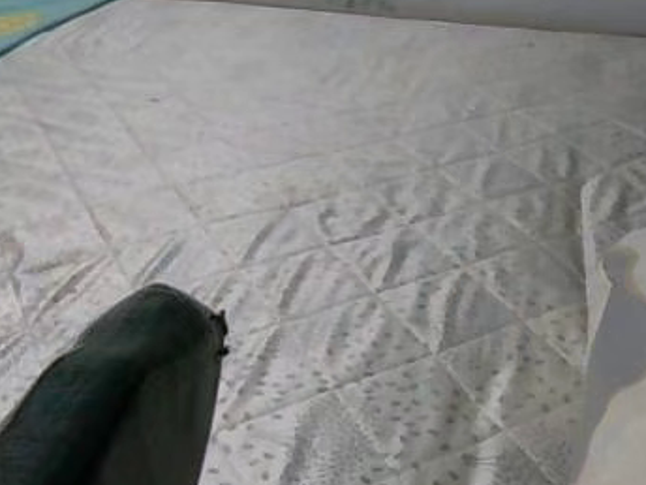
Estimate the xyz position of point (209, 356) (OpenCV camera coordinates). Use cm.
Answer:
(-1.4, 1.4, 9.6)

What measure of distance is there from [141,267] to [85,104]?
17.10 inches

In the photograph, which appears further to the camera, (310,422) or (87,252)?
(87,252)

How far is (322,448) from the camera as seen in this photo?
0.565 meters

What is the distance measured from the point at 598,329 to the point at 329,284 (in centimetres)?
27.0

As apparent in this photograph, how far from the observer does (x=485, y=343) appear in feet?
2.134

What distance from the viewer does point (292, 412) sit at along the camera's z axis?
1.959 feet

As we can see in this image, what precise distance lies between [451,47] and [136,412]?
4.048ft

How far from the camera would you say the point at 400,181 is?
89.4 centimetres

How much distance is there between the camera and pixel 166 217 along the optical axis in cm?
85.6

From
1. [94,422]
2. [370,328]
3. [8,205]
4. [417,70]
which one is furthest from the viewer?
[417,70]

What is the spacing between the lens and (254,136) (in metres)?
1.009

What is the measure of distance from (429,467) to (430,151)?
49.3 cm

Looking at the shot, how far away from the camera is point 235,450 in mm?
570

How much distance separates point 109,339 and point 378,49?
1.216 metres

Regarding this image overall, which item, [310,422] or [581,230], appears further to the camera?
[581,230]

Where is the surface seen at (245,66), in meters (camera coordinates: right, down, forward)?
(-0.115, -0.266, 1.220)

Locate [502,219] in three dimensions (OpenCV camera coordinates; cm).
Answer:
(19.3, -2.5, 81.2)

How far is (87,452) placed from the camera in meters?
0.066

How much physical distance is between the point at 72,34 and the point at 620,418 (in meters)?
1.213

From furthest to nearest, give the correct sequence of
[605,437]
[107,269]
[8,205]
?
1. [8,205]
2. [107,269]
3. [605,437]

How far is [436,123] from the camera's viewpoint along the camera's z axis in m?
1.013
